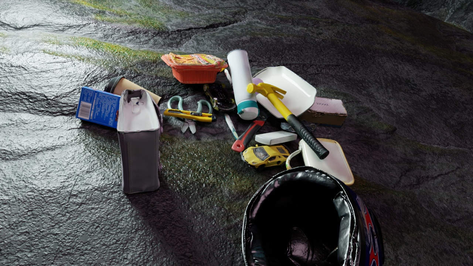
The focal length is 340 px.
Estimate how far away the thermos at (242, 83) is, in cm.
105.3
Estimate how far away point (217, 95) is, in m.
1.049
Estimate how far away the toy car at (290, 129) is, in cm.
104.6
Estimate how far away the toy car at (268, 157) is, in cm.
91.6
